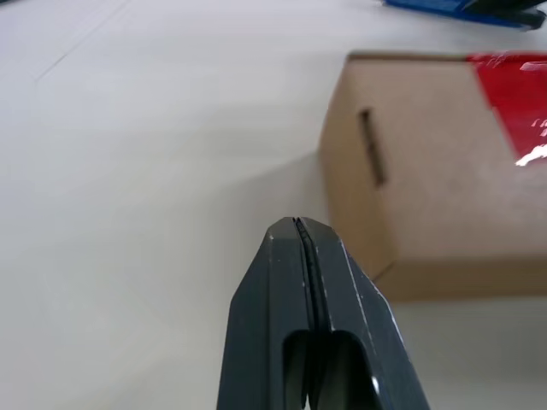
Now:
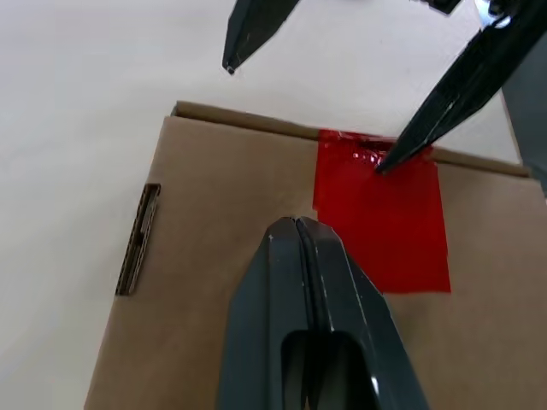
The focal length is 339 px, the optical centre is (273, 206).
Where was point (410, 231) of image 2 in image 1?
out of view
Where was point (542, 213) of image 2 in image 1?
out of view
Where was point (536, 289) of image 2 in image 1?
out of view
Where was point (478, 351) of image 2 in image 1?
out of view
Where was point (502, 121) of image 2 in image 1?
out of view
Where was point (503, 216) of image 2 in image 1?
out of view
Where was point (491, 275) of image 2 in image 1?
out of view
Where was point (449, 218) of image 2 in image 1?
out of view
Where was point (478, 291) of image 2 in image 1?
out of view
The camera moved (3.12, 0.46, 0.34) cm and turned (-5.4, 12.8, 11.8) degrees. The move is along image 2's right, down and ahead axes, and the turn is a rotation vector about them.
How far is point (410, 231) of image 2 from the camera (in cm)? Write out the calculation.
In image 1: out of view, so can't triangulate
Estimated depth ≈ 11.0 cm
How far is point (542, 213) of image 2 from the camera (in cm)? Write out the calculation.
In image 1: out of view, so can't triangulate
Estimated depth ≈ 12.1 cm
